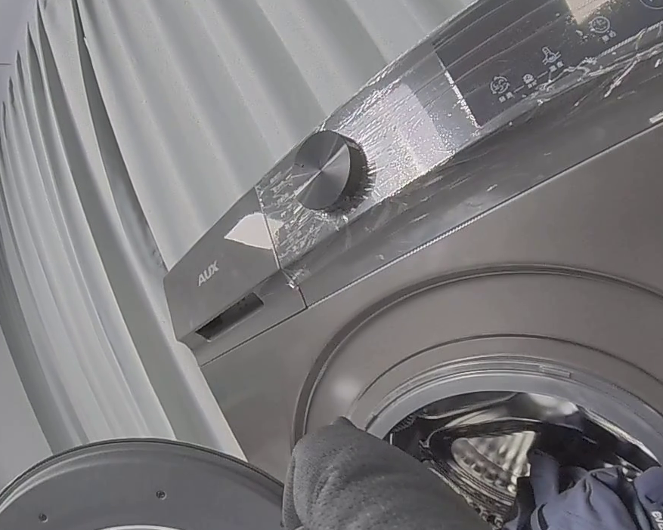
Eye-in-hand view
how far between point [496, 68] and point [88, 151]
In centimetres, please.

168.5 centimetres.

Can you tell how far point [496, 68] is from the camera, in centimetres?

21.7 centimetres.

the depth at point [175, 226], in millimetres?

1225 millimetres.

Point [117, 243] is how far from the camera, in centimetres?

138.7 centimetres.

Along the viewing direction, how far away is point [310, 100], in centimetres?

97.2 centimetres.

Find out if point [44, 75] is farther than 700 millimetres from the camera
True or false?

True.

